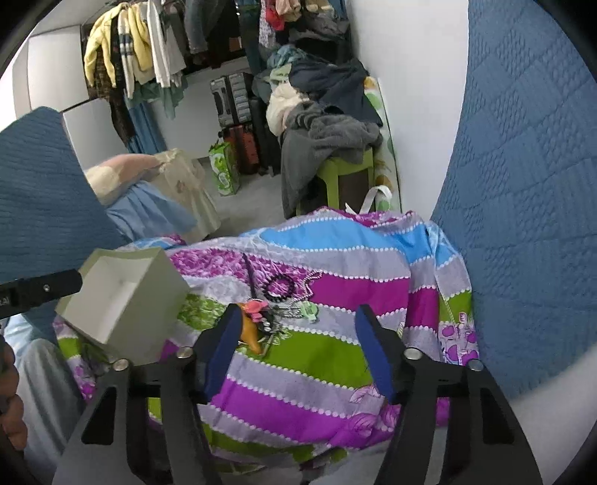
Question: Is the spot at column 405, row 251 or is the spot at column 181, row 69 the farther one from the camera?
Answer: The spot at column 181, row 69 is more distant.

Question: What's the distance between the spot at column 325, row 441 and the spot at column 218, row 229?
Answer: They're about 1.239 meters apart.

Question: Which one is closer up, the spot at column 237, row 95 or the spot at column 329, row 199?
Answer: The spot at column 329, row 199 sits closer.

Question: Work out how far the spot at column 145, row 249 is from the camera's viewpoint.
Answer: It's roughly 0.321 meters from the lens.

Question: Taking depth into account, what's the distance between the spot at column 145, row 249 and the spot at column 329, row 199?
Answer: About 0.612 meters, straight-line.

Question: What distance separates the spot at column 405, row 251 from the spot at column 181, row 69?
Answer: approx 1.643 meters

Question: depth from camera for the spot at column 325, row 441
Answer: 0.195 meters.

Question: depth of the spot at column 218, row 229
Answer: About 1.282 meters.

